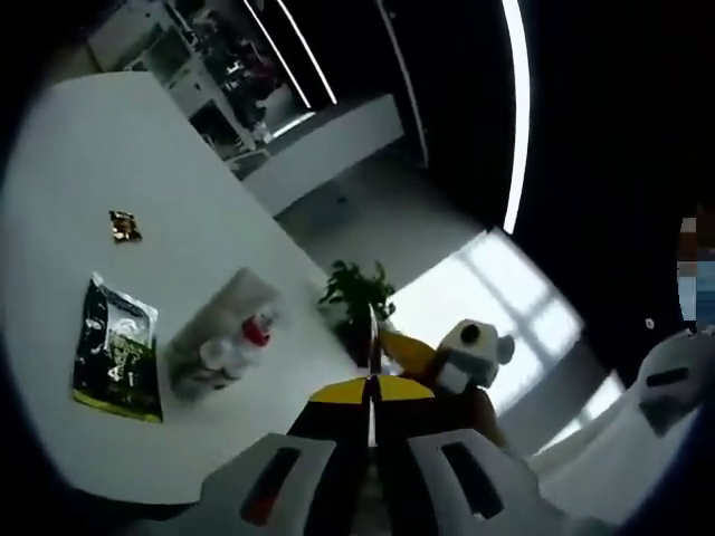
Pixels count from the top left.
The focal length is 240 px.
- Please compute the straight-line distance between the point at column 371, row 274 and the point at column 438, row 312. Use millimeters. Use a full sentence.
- The 3D distance between the point at column 371, row 274 and the point at column 438, row 312 comes to 939 mm.
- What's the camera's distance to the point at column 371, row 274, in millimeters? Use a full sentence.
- In camera coordinates, the point at column 371, row 274 has a depth of 2904 mm.
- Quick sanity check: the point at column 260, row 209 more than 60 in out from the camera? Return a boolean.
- false
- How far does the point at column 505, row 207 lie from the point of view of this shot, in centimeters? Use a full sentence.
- From the lens, the point at column 505, row 207 is about 265.7 cm away.
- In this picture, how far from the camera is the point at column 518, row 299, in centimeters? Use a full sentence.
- The point at column 518, row 299 appears at a camera distance of 215.1 cm.
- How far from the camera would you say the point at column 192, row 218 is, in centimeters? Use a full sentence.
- The point at column 192, row 218 appears at a camera distance of 45.9 cm.
